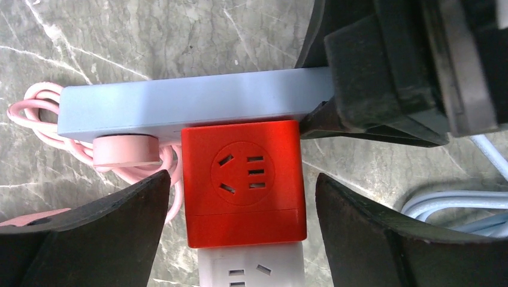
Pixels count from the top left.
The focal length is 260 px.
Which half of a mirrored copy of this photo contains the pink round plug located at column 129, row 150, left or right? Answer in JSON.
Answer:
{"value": "right"}
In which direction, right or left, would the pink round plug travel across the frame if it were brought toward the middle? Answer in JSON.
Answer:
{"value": "right"}
